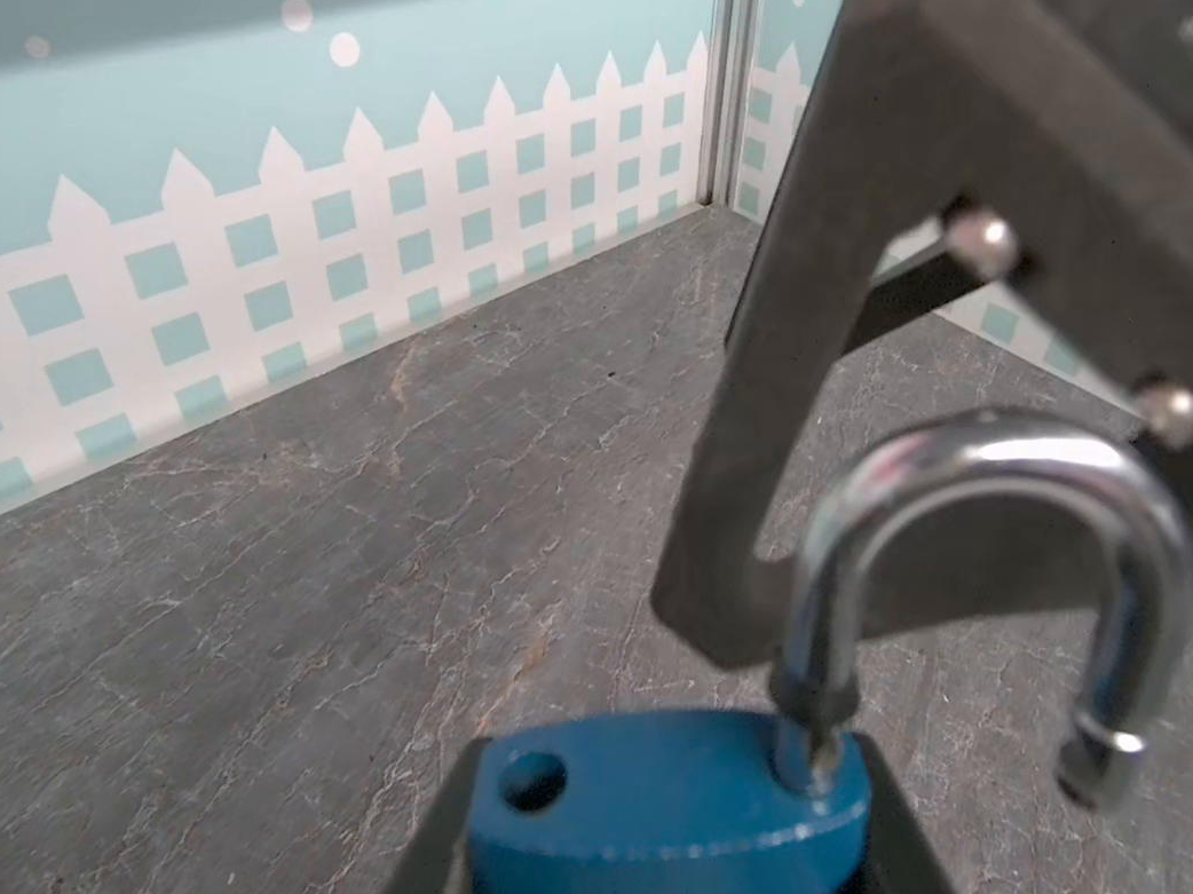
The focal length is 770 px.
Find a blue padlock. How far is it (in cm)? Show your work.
Location: (662, 876)
Endpoints: (474, 884), (844, 884)
Size in the image = 844 - 474 = 370 px
Physical size: about 3.4 cm
Depth = focal length * physical size / size in the image = 770 * 3.4 / 370 = 7.1 cm
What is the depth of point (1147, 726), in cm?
7.1
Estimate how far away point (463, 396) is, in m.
0.555
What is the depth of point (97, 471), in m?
0.479
